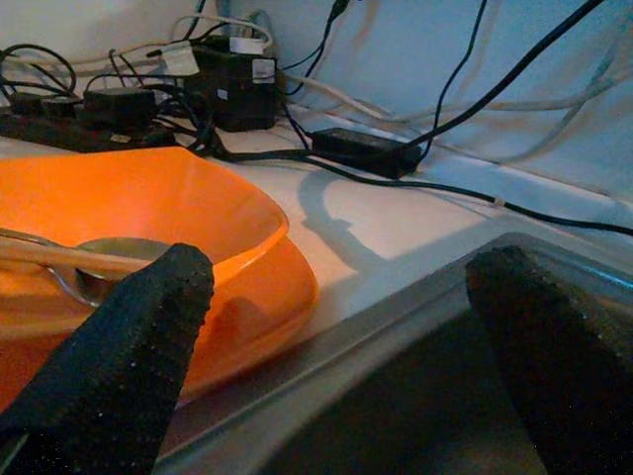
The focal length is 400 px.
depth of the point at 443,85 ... 426 millimeters
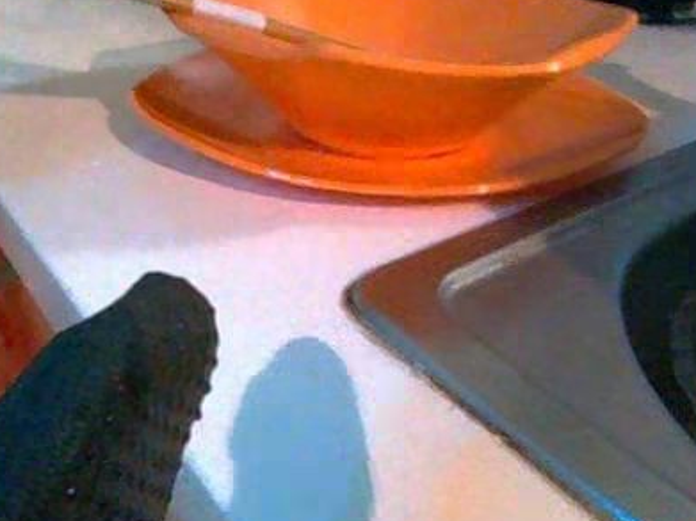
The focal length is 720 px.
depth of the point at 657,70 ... 438 millimeters
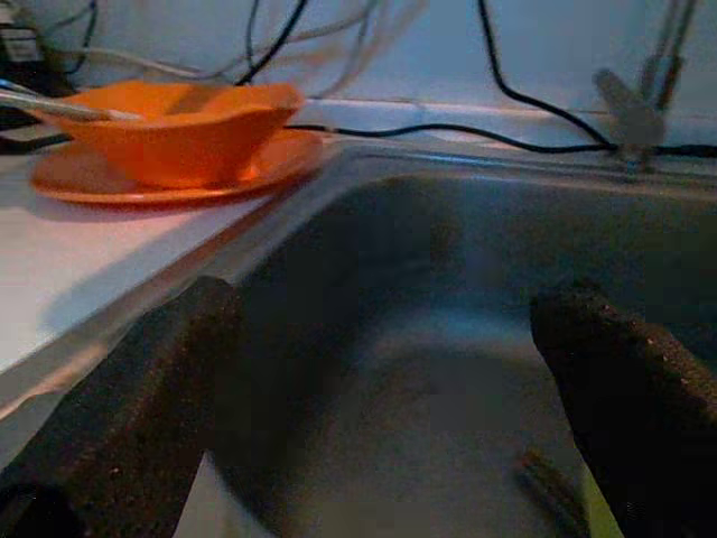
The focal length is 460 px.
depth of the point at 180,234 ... 269 millimeters
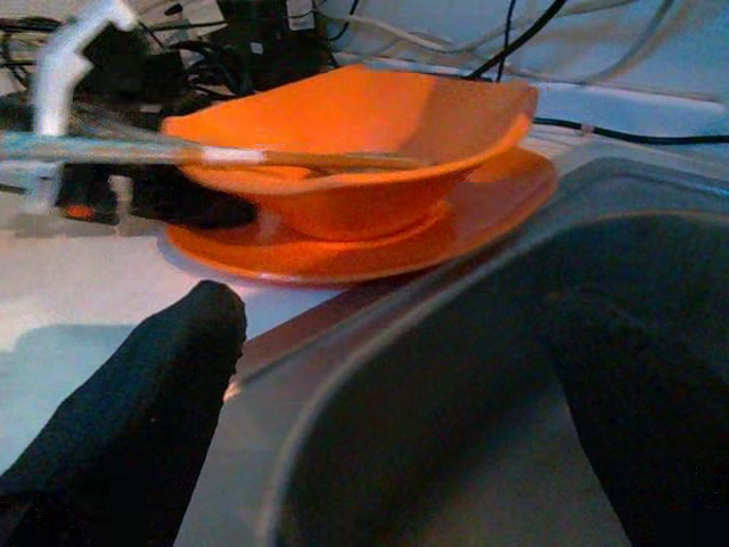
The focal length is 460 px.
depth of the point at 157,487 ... 66 millimeters
